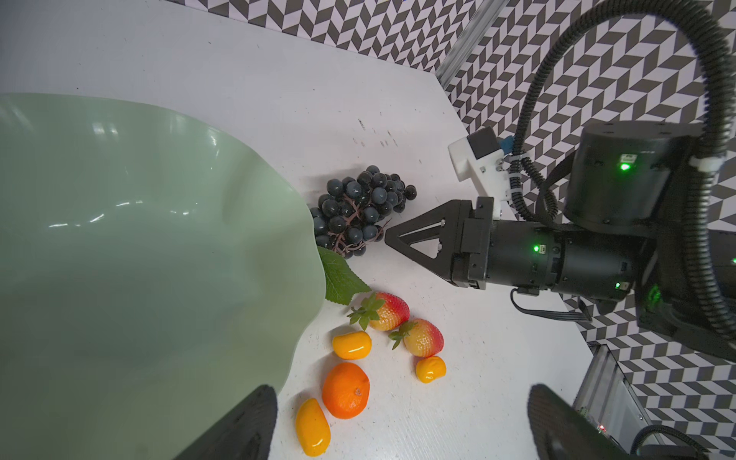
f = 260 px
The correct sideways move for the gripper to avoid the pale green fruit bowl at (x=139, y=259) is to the right.
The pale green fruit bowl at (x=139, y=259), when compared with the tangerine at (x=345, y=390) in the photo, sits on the left.
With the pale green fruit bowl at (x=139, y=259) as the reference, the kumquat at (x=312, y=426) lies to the right in the picture.
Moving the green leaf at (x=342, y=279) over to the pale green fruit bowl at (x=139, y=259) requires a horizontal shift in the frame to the left.
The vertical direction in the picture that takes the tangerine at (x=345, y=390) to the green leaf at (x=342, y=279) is up.
